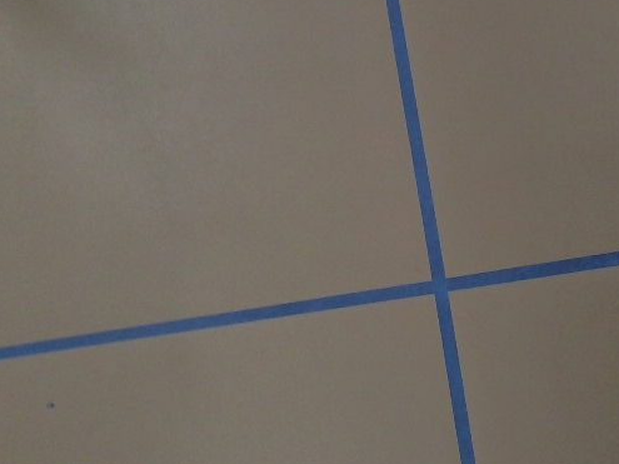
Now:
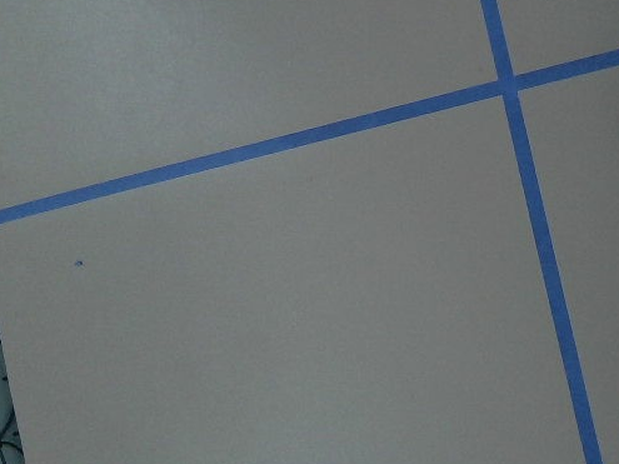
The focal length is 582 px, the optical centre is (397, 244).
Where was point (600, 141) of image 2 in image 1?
[518, 345]
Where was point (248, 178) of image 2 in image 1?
[205, 345]
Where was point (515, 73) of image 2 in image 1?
[447, 275]
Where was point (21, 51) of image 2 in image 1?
[15, 209]
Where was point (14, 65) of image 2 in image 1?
[8, 221]
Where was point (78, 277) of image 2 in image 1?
[46, 419]
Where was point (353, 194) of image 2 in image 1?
[297, 369]
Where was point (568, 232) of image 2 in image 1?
[486, 424]
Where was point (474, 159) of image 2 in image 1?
[406, 349]
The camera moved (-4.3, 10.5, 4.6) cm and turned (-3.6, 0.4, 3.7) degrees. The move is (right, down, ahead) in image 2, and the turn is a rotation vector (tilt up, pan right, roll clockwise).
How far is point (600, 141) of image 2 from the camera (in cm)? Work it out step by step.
In image 1: (518, 345)
Lens distortion: small
Without the rotation = (518, 345) rotated by (3.6, -0.4, -3.7) degrees = (518, 300)
Disparity in y = 300 − 141 = 159 px
Pixels from centre = 300 − 244 = 56 px
Depth = (focal length × move down − pixels from centre × move ahead) / disparity = (582 × 10.5 − 56 × 4.6) / 159 = (6111 − 257.6) / 159 = 5853.4 / 159 = 36.8 cm
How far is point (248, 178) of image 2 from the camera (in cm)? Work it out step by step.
In image 1: (205, 345)
Lens distortion: small
Without the rotation = (205, 345) rotated by (3.6, -0.4, -3.7) degrees = (208, 320)
Disparity in y = 320 − 178 = 142 px
Pixels from centre = 320 − 244 = 76 px
Depth = (focal length × move down − pixels from centre × move ahead) / disparity = (582 × 10.5 − 76 × 4.6) / 142 = (6111 − 349.6) / 142 = 5761.4 / 142 = 40.6 cm
